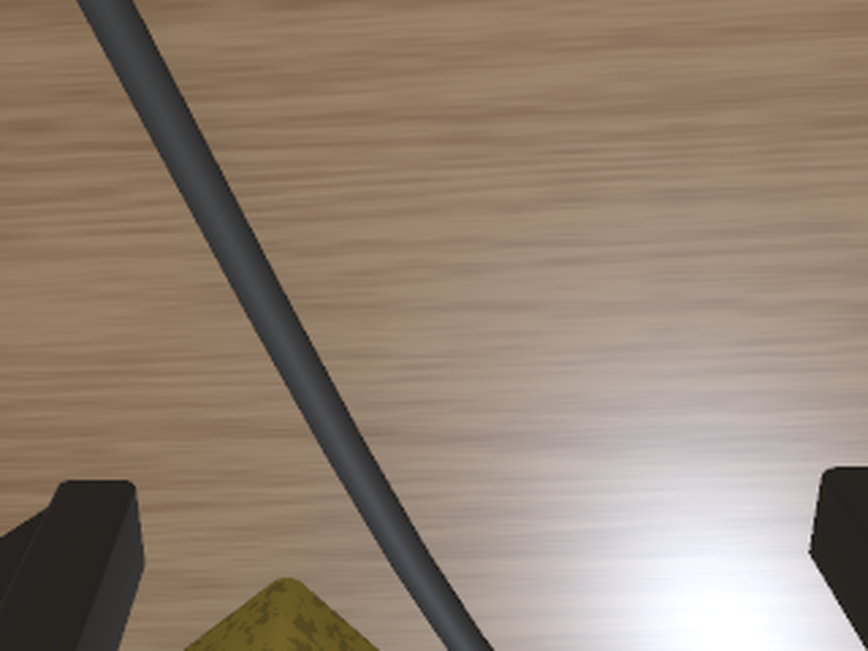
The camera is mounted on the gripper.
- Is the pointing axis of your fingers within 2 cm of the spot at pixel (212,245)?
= No
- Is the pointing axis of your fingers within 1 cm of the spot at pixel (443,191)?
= No
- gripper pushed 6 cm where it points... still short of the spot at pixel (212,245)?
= No
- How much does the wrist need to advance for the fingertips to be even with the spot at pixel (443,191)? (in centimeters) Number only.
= 4.9
